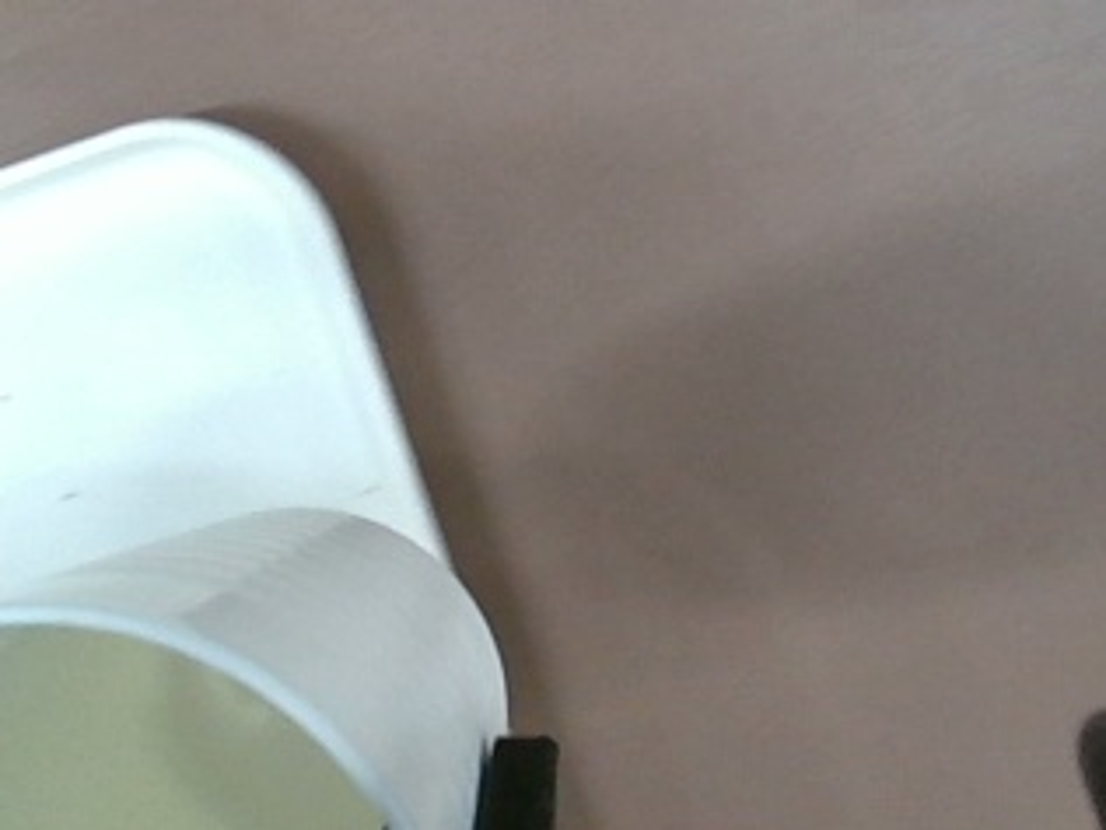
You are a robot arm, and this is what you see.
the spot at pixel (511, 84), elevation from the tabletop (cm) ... 0.0
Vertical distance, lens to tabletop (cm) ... 27.0
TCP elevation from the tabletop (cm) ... 12.0
